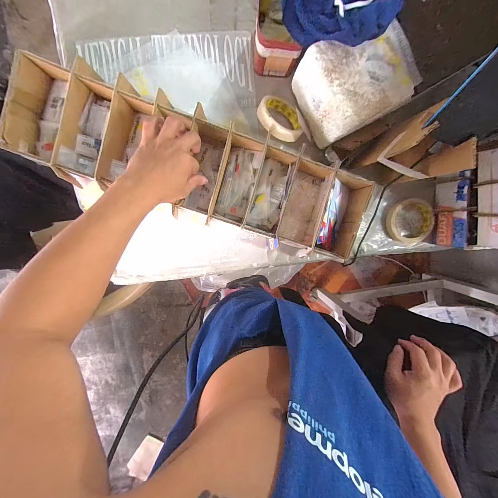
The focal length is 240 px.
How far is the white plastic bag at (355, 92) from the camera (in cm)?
43.1
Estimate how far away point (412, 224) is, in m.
0.506
